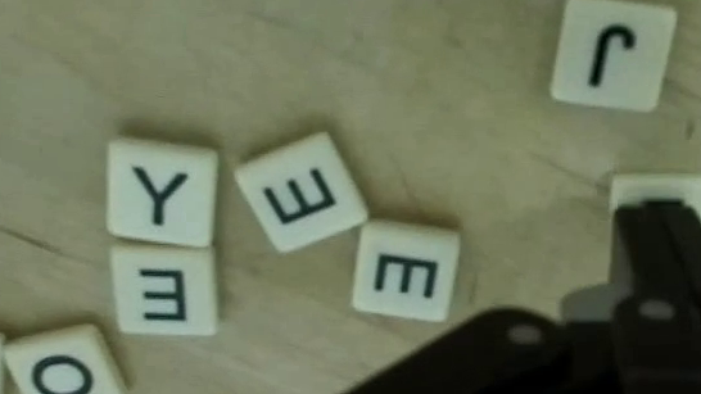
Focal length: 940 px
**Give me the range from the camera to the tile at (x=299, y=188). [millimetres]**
170mm

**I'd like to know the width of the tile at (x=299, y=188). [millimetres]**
19mm

